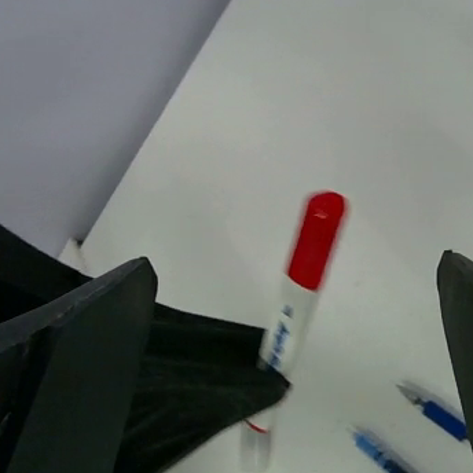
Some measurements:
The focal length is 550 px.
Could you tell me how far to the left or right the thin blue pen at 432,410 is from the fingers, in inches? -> Around 3 in right.
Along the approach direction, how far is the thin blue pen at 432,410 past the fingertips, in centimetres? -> Approximately 3 cm.
